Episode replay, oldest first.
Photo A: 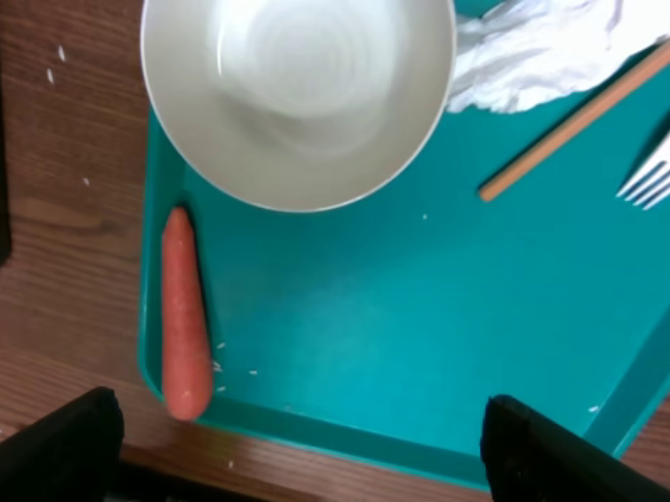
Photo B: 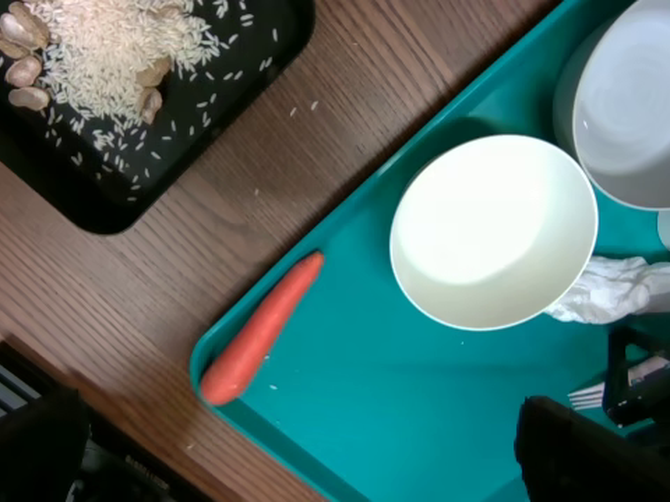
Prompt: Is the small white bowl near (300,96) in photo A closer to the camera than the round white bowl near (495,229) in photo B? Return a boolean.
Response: True

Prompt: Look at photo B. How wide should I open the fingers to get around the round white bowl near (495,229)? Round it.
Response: 12cm.

